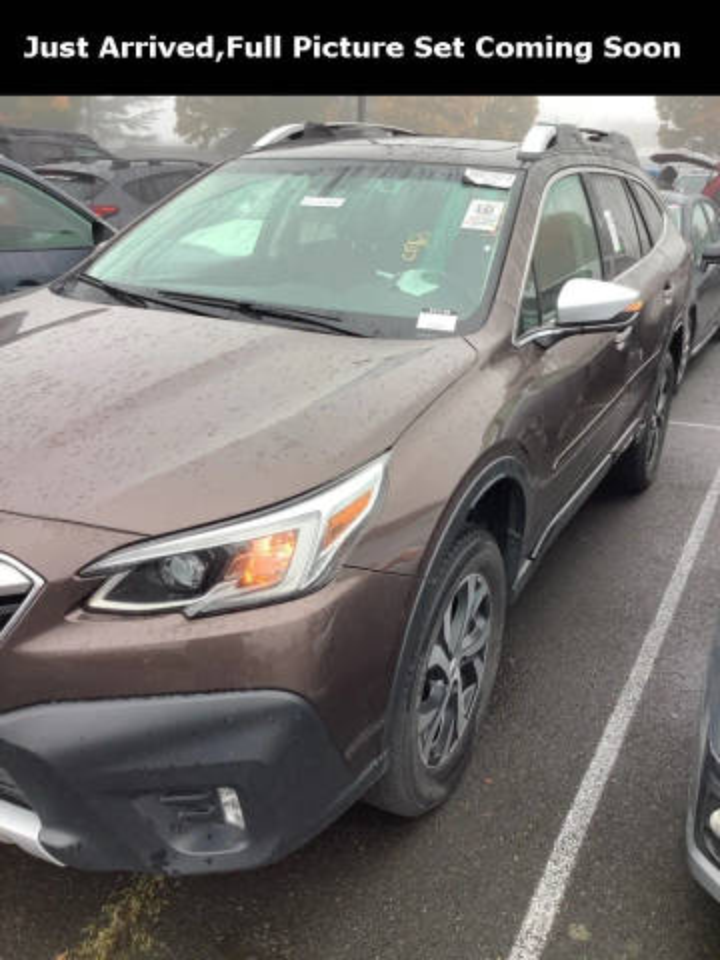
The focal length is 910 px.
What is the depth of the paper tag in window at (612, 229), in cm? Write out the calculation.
Opposite edges: (605, 208), (617, 256)
True size ≈ 20.2 cm
Size in pixels = √((617 - 605)² + (256 - 208)²) = 49 px
Depth = focal length · true size / size in pixels = 910 · 20.2 / 49 = 375.1 cm
